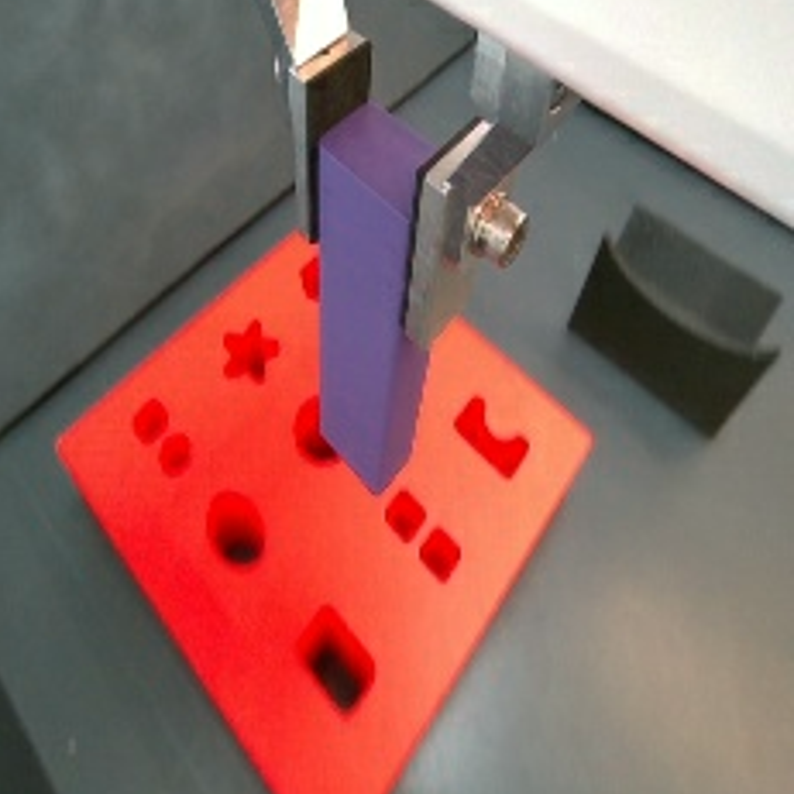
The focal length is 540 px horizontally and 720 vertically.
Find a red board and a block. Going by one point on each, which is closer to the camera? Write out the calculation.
Red board: at (328, 620), depth ≈ 28.8 cm
Block: at (369, 372), depth ≈ 17.5 cm
Depths: 17.5 < 28.8
Closer: block
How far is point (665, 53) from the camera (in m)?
0.062
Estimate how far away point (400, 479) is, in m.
0.310
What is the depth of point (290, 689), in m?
0.257
